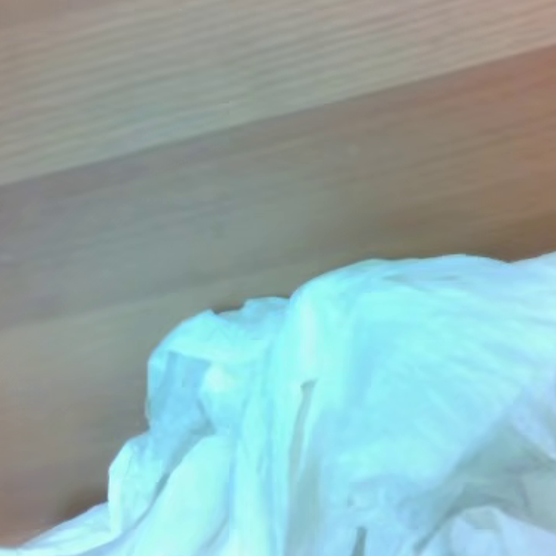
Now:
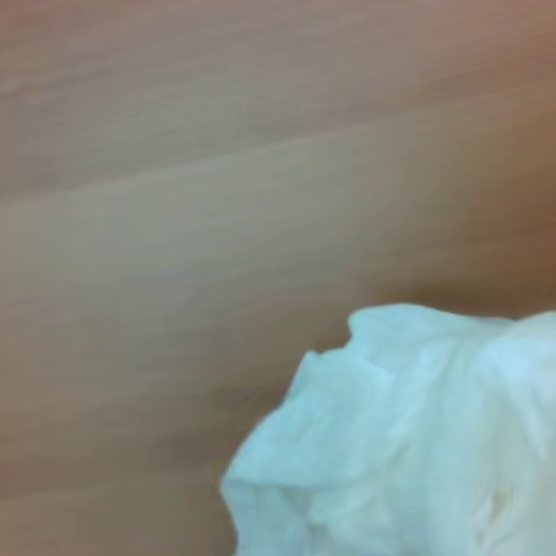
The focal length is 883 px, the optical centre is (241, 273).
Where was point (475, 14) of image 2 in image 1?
[320, 218]
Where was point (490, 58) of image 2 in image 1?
[330, 245]
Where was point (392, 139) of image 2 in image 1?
[271, 297]
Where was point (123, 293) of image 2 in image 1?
[94, 401]
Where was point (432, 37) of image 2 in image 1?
[294, 232]
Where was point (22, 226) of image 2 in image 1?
[24, 357]
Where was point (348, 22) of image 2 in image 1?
[240, 222]
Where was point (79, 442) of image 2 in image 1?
[64, 506]
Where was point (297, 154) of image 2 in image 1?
[211, 306]
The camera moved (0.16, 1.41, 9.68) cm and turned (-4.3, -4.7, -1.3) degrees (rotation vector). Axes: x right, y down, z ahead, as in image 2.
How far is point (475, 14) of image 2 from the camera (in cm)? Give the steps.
In image 1: (320, 218)
Lens distortion: small
With the camera's turn undone = (320, 218) rotated by (4.3, 4.7, 1.3) degrees = (397, 153)
Shift in y = 153 - 14 = 139 px
Pixels from centre = 153 - 273 = -120 px
Depth = (focal length × move down - pixels from centre × move ahead) / shift = (883 × 1.41 - (-120) × 9.68) / 139 = (1245.03 - (-1161.6)) / 139 = 2406.63 / 139 = 17.3 cm
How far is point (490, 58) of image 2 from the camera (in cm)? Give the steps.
In image 1: (330, 245)
Lens distortion: small
With the camera's turn undone = (330, 245) rotated by (4.3, 4.7, 1.3) degrees = (406, 181)
Shift in y = 181 - 58 = 123 px
Pixels from centre = 181 - 273 = -92 px
Depth = (focal length × move down - pixels from centre × move ahead) / shift = (883 × 1.41 - (-92) × 9.68) / 123 = (1245.03 - (-890.56)) / 123 = 2135.59 / 123 = 17.4 cm
